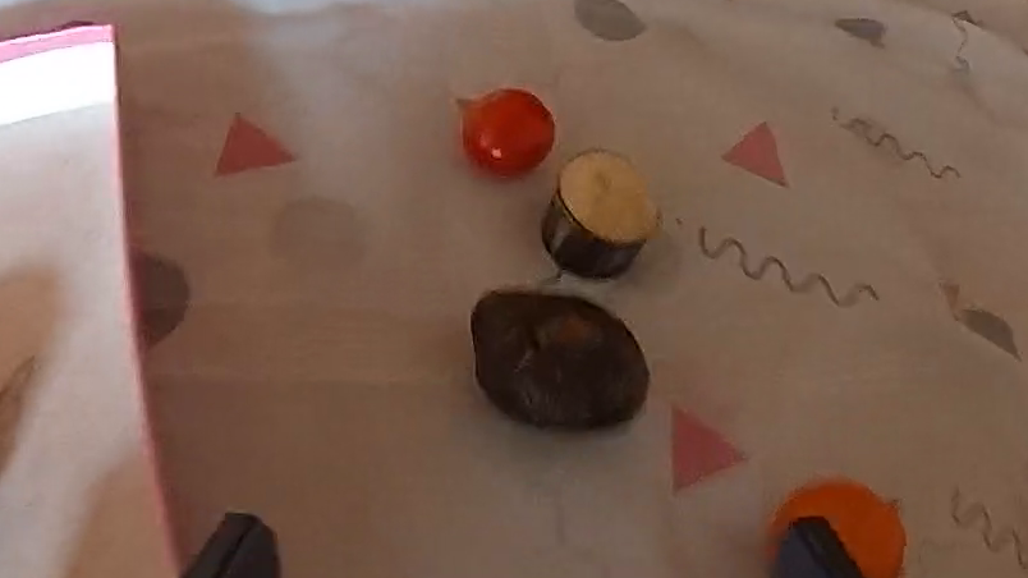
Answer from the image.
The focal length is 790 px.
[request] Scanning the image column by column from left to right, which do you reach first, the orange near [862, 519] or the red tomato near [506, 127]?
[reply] the red tomato
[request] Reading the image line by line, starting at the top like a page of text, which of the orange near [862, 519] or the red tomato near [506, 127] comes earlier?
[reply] the red tomato
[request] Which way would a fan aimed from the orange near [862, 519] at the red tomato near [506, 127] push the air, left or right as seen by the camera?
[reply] left
